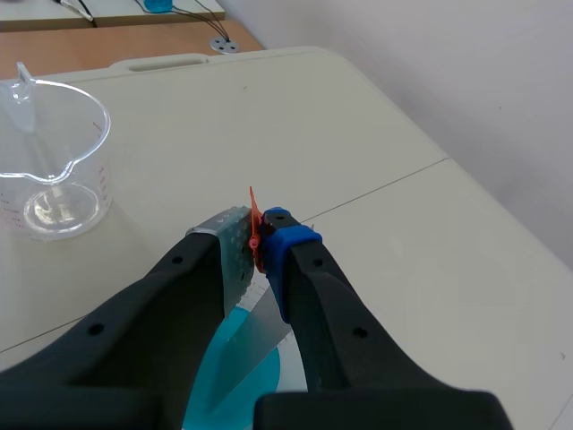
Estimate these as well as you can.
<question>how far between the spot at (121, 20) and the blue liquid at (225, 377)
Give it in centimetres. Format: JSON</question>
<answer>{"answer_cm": 90.7}</answer>
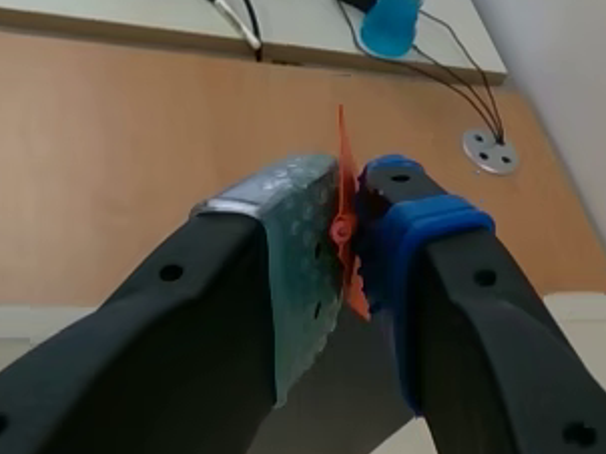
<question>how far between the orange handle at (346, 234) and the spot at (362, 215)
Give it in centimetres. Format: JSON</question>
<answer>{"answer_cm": 0.4}</answer>
